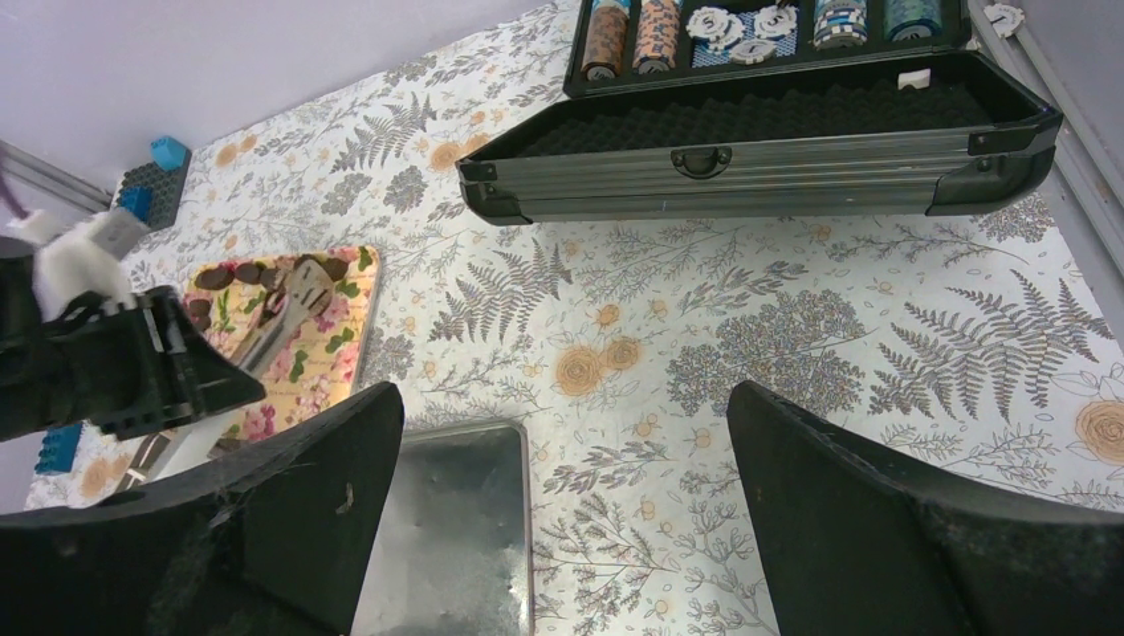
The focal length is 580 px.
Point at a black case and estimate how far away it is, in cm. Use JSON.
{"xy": [774, 164], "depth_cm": 31.1}
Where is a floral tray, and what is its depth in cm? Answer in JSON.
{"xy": [310, 376], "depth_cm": 60.3}
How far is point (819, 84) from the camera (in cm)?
45.7
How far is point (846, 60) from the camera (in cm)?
44.7
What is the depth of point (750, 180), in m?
0.320
